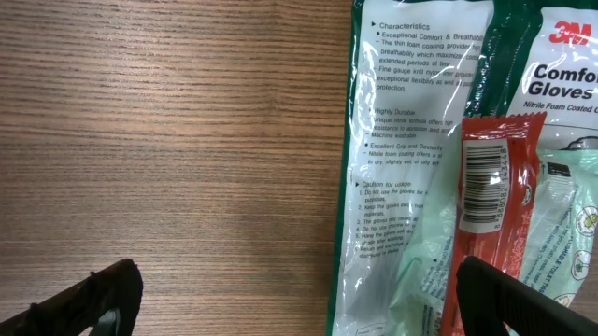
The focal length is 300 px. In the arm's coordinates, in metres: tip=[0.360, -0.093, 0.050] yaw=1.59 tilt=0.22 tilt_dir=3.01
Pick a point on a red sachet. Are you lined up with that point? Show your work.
Red sachet: pixel (499, 139)
Spot straight below the gripper: (293, 208)
Offset right in the image ≈ 0.066 m
Offset up in the image ≈ 0.043 m
Image right, in the arm's axes = (cos(yaw), sin(yaw)) = (cos(1.59), sin(1.59)) = (-0.019, 1.000)
Image up, in the arm's axes = (-sin(yaw), cos(yaw)) = (-1.000, -0.019)
Move = offset right · image right + offset up · image up = 0.066 · (-0.019, 1.000) + 0.043 · (-1.000, -0.019) = (-0.044, 0.065) m
New position = tip + move = (0.360, -0.093) + (-0.044, 0.065) = (0.316, -0.028) m
Length of the move = √((-0.044)² + 0.065²) = 0.078 m
Lined up (within 0.02 m)? 0.078 ≥ 0.02, so no
